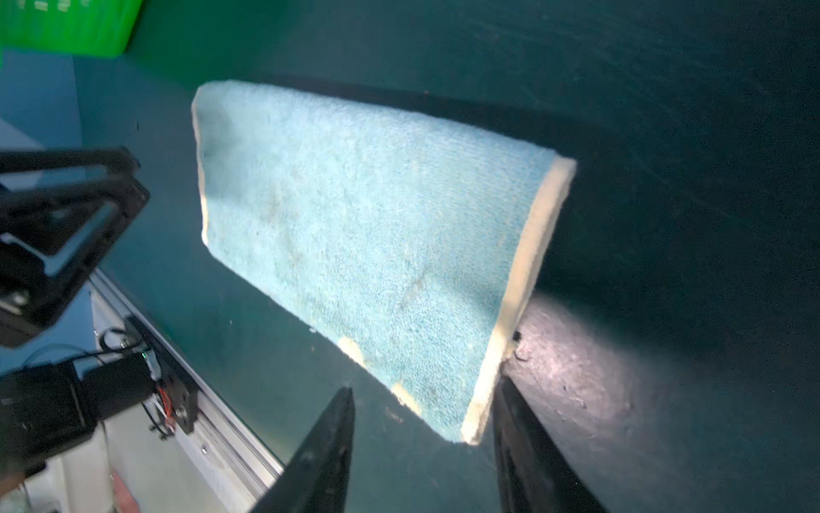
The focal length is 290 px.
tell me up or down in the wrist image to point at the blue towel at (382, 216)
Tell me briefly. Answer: Looks like up.
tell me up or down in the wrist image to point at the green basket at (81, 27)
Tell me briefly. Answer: Looks like up.
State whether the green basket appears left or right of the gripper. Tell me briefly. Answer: Confirmed: left.
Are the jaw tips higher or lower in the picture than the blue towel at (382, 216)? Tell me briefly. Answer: The jaw tips are lower in the picture.
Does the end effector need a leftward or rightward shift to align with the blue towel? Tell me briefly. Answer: Looks like left.
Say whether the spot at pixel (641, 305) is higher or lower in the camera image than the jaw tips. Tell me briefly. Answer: In the camera image, the spot at pixel (641, 305) appears higher than the jaw tips.
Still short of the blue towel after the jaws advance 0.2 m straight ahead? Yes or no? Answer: no
